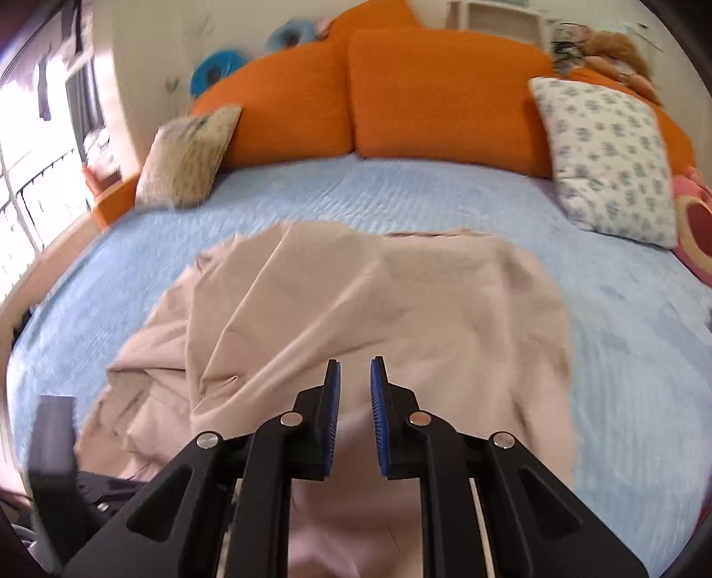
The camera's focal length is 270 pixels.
Question: Are the camera and the point at [228, 130] separated by more than 1000 millimeters? Yes or no?
Answer: No.

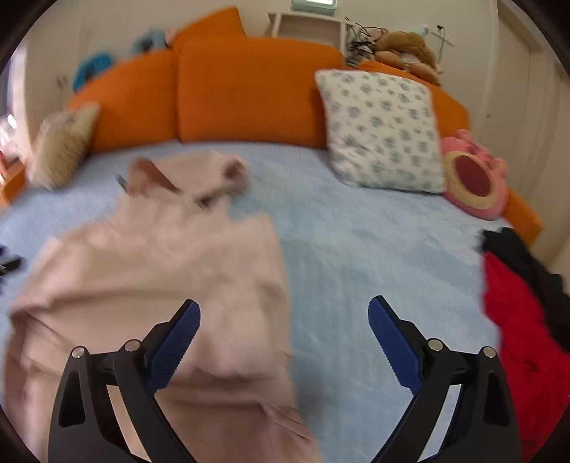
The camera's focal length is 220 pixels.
Question: Are the camera and the point at [416, 148] separated by more than 200 millimeters? Yes or no?
Answer: Yes.

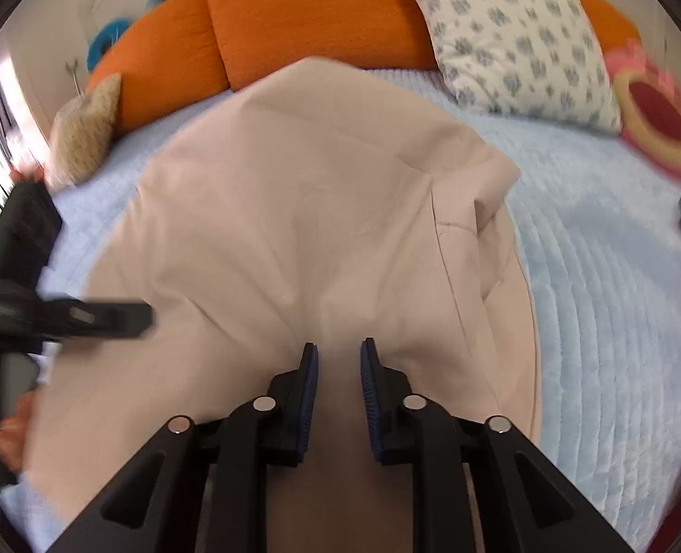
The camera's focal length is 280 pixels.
Question: Are the camera and the point at [183, 102] separated by more than 300 millimeters? Yes or no?
Answer: Yes.

